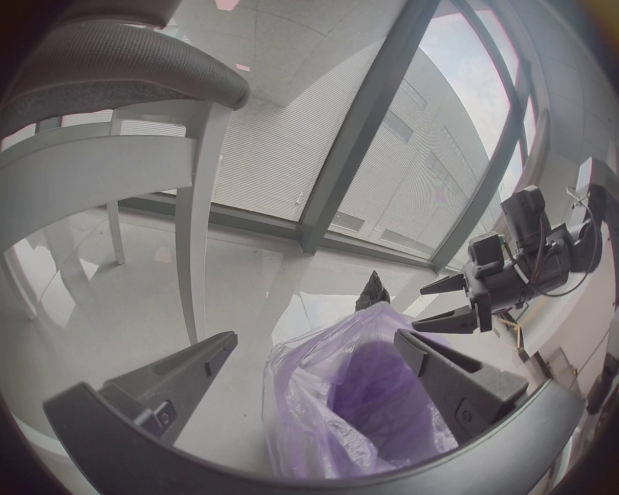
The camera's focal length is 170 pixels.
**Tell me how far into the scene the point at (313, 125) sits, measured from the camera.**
61.4 cm

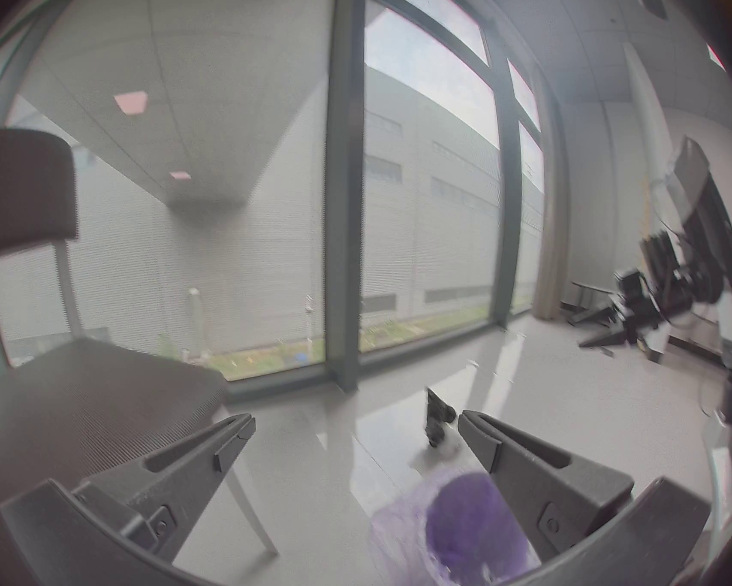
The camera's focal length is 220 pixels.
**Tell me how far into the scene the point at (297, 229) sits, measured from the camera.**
76.5 cm

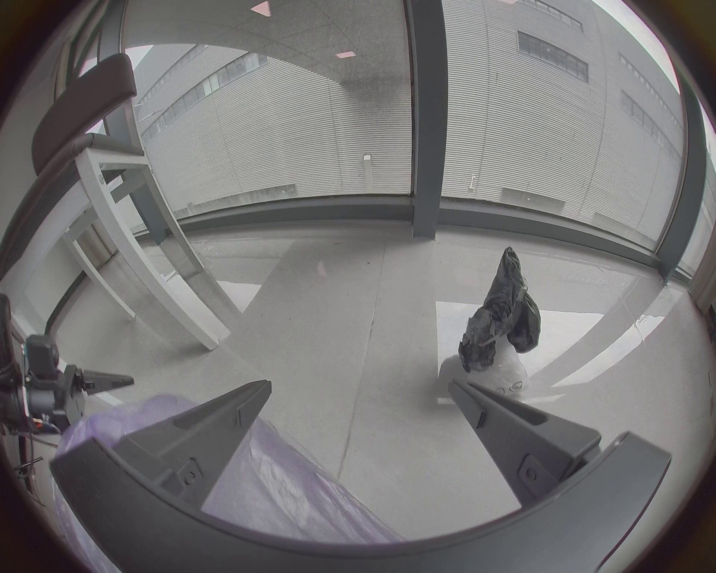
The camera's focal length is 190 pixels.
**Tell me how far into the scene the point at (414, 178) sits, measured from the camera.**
54.5 cm

